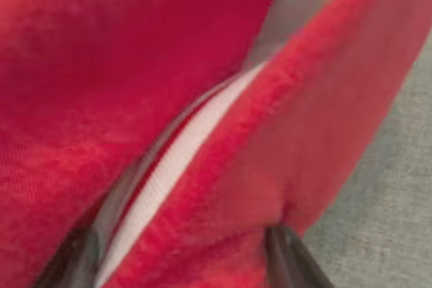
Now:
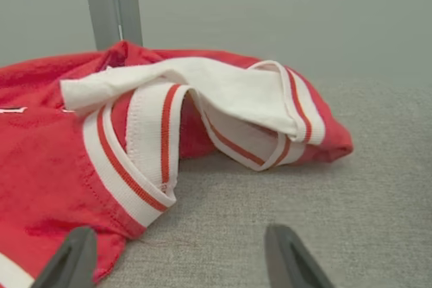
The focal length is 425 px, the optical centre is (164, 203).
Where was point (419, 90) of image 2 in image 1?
out of view
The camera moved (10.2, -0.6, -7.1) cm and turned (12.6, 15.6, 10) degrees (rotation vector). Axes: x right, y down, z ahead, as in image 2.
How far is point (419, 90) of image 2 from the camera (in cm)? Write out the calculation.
Match in image 1: out of view, so can't triangulate
Depth ≈ 31.5 cm
